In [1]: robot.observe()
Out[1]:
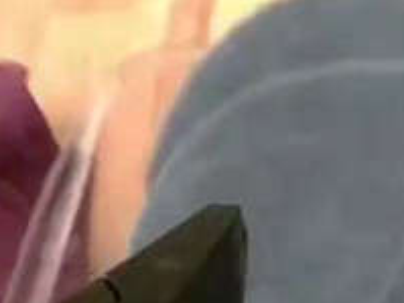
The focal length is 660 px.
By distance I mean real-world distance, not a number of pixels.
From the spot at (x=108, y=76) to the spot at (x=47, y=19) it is 5.7 cm.
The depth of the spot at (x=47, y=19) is 37.4 cm.
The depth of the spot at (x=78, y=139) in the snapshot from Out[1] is 33.6 cm.
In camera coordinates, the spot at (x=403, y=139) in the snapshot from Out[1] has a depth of 23.5 cm.
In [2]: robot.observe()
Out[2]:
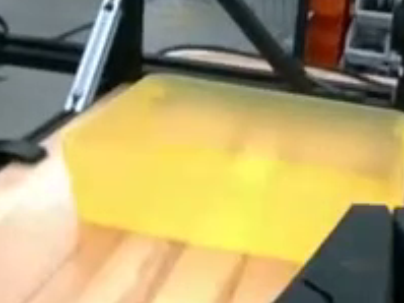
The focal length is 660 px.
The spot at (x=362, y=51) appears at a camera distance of 224.9 cm.
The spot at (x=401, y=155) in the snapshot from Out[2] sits 52.9 cm from the camera.
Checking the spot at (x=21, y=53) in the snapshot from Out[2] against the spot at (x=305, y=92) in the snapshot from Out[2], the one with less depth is the spot at (x=305, y=92) in the snapshot from Out[2].
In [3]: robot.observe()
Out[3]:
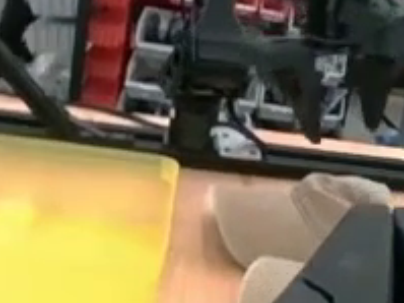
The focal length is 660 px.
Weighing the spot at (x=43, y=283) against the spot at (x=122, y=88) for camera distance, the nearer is the spot at (x=43, y=283).
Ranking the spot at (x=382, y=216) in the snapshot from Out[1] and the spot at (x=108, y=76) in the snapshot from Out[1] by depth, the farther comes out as the spot at (x=108, y=76) in the snapshot from Out[1].
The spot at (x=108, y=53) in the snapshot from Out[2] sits 76.5 cm from the camera.
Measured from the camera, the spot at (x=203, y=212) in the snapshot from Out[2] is 47.5 cm away.
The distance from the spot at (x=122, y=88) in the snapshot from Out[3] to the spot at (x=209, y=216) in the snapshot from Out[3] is 186.4 cm.
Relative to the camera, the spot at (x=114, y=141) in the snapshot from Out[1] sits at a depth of 32.9 cm.
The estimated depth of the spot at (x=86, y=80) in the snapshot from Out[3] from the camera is 249.3 cm.
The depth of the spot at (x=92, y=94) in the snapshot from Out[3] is 249.6 cm.
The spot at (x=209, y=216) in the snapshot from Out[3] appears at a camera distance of 65.0 cm.
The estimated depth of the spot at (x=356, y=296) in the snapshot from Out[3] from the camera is 6.8 cm.
